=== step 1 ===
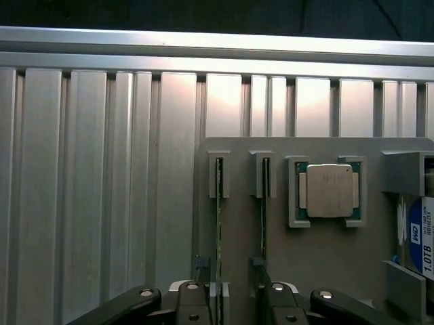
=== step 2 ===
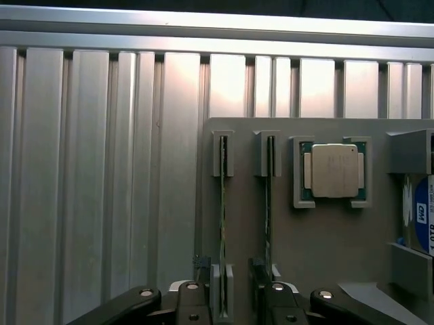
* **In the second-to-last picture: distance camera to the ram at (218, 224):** 207 mm
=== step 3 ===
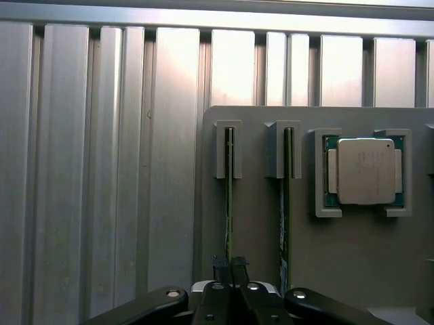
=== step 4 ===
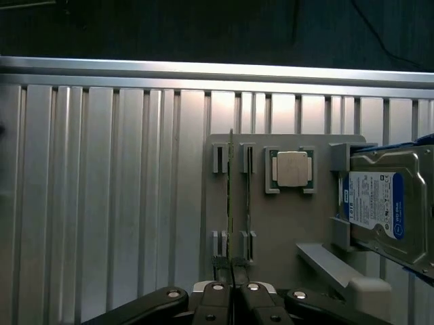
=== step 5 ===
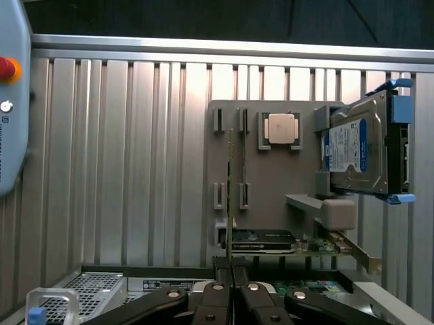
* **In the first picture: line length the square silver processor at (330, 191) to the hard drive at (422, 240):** 72 mm
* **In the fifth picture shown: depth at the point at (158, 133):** 401 mm
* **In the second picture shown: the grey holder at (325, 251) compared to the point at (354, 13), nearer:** the grey holder at (325, 251)
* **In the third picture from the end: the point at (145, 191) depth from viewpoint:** 188 mm
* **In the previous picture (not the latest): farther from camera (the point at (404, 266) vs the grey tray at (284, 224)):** the grey tray at (284, 224)
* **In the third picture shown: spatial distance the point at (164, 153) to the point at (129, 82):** 57 mm
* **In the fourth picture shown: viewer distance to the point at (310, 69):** 354 mm
